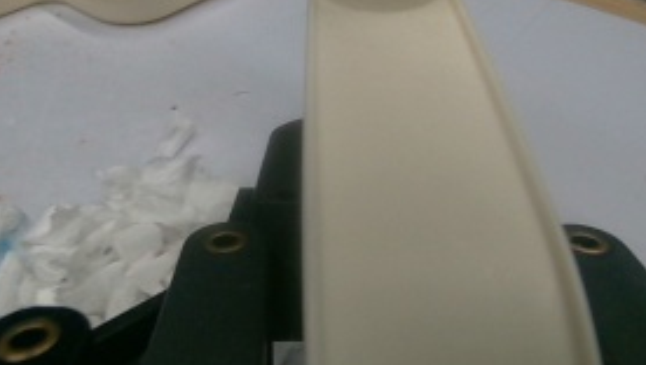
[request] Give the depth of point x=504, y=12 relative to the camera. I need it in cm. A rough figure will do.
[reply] 34 centimeters
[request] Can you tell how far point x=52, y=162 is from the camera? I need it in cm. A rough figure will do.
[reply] 22 centimeters
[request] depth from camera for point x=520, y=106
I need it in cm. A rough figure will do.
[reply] 27 centimeters
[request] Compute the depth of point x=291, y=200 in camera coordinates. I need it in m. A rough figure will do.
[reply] 0.08 meters
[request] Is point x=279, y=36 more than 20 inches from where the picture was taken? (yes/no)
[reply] No
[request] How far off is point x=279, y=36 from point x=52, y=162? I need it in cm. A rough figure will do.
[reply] 15 centimeters
